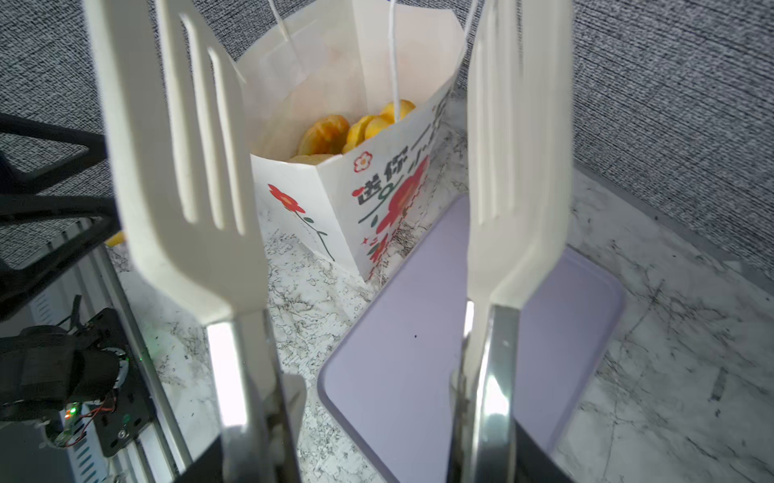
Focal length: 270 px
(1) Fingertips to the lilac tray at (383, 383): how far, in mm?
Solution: 308 mm
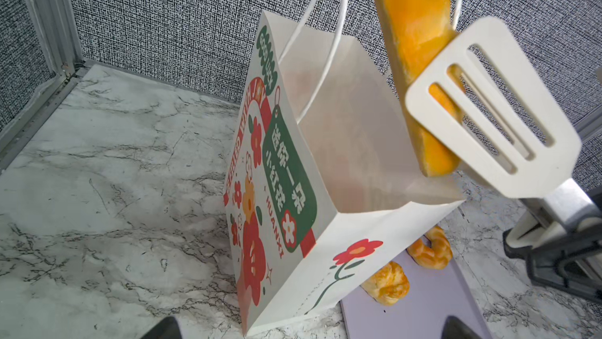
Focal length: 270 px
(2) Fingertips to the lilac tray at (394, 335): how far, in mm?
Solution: 357 mm
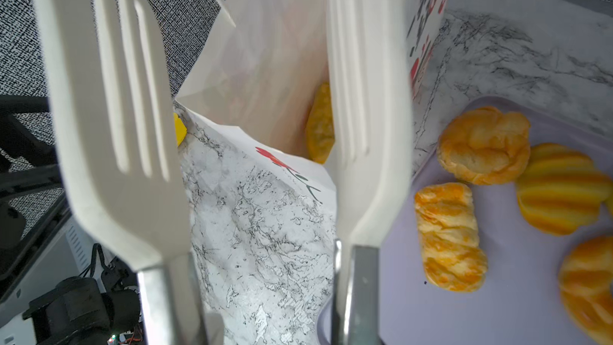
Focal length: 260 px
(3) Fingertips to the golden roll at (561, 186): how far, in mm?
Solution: 331 mm
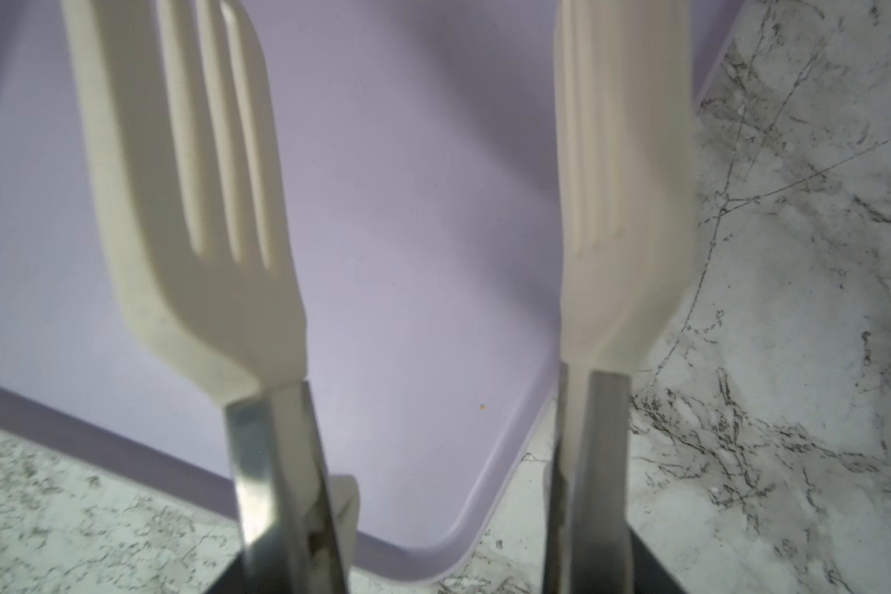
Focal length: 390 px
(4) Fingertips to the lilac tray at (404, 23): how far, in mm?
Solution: 167 mm
